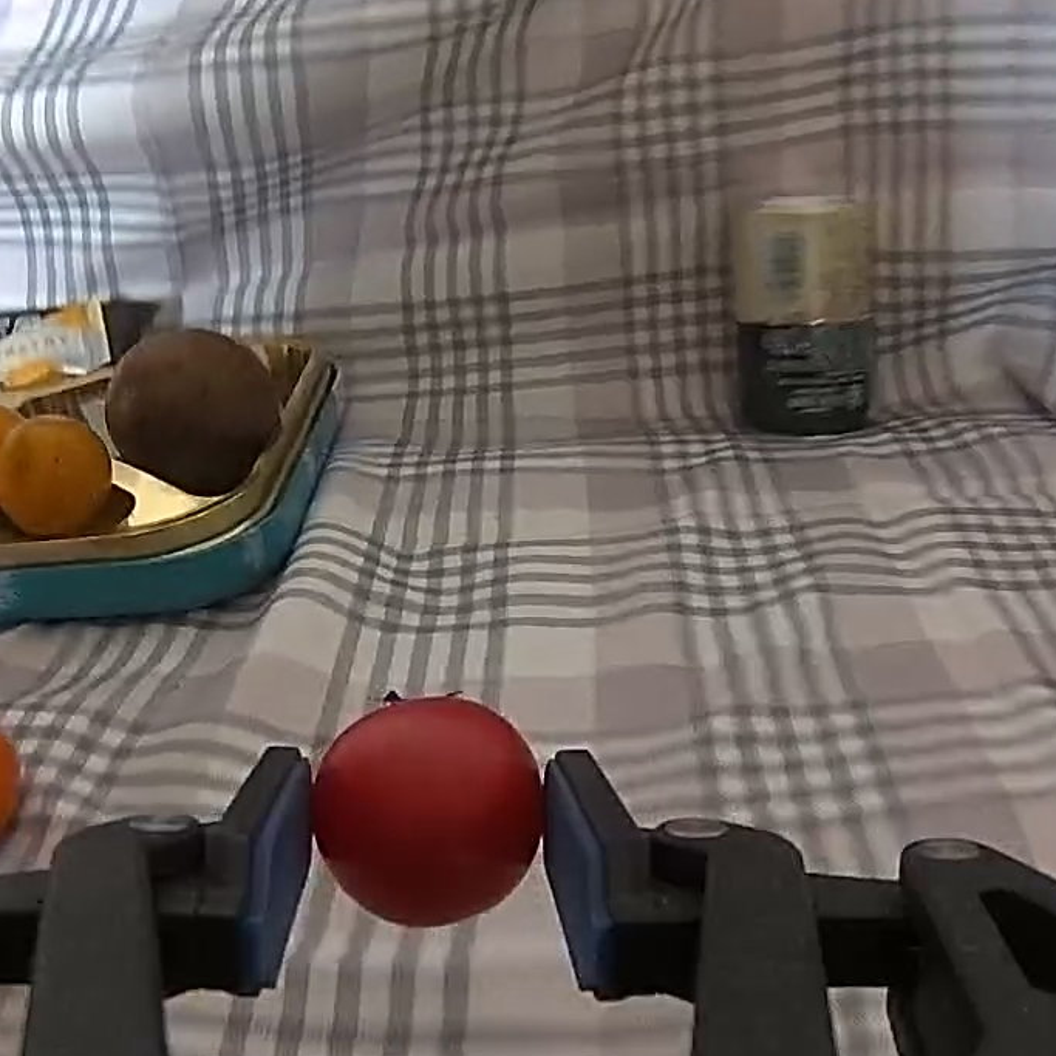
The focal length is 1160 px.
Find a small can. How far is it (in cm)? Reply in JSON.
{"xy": [798, 257], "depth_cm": 42.0}
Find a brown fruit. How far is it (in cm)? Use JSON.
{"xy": [189, 396], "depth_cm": 38.0}
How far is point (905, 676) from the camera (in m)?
0.28
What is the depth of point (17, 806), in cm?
26.9
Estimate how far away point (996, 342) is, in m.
0.44
